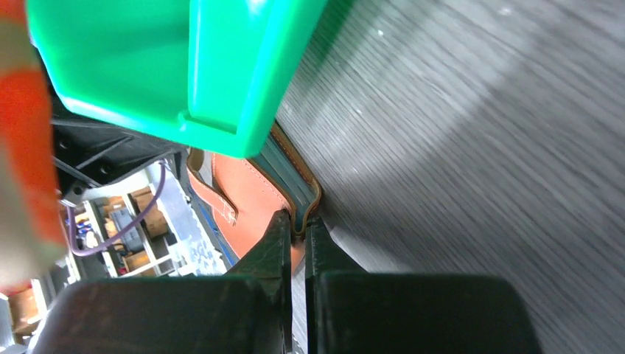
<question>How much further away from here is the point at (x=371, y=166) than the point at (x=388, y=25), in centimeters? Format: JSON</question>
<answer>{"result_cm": 3}</answer>
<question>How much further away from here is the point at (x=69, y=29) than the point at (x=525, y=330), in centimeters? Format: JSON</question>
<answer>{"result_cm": 8}</answer>
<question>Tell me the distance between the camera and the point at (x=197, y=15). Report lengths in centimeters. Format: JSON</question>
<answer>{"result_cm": 8}</answer>
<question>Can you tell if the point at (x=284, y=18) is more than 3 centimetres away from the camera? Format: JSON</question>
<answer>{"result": true}</answer>
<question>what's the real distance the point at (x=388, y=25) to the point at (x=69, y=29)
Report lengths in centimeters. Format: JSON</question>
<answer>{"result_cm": 11}</answer>
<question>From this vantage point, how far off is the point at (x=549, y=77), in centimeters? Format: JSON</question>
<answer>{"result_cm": 6}</answer>
